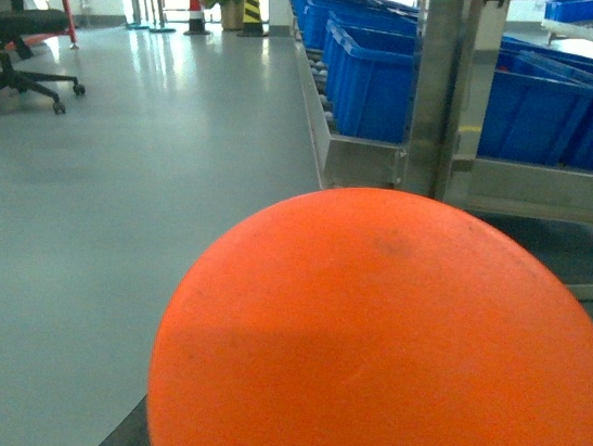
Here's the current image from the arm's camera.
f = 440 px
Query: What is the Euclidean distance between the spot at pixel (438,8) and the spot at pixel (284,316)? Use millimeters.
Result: 682
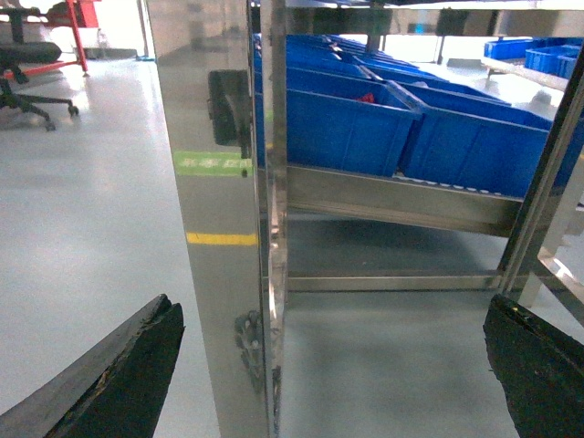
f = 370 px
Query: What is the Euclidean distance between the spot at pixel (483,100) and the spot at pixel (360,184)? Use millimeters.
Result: 594
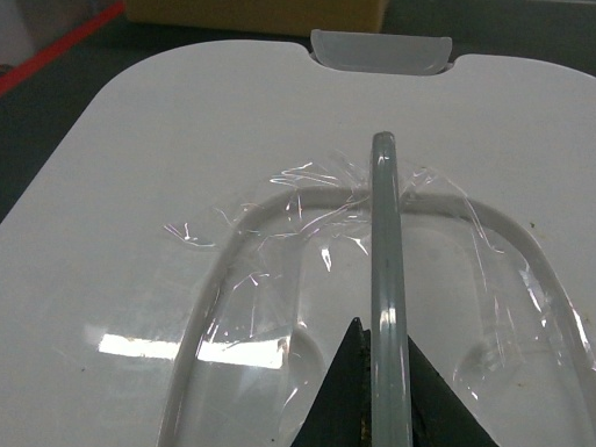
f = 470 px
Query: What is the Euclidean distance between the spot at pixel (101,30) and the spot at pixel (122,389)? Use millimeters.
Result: 921
